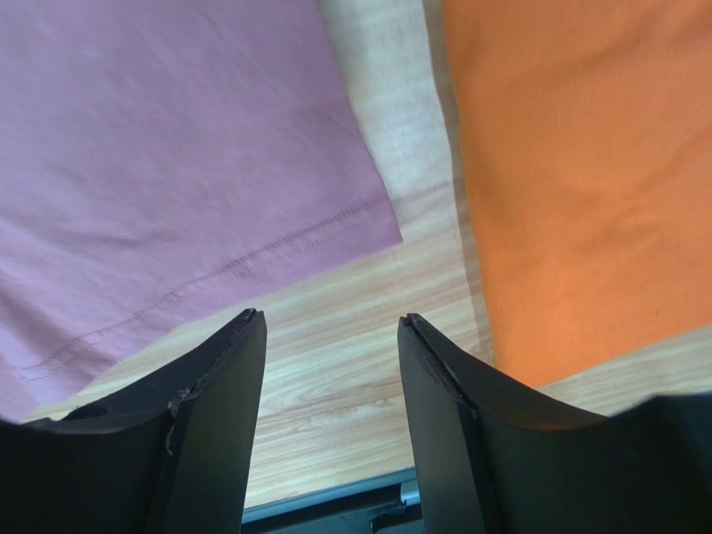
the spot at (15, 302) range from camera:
21.1 cm
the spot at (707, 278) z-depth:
21.5 cm
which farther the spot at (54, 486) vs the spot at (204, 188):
The spot at (204, 188)
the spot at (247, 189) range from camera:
19.7 cm
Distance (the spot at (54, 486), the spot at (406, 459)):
26.3 cm
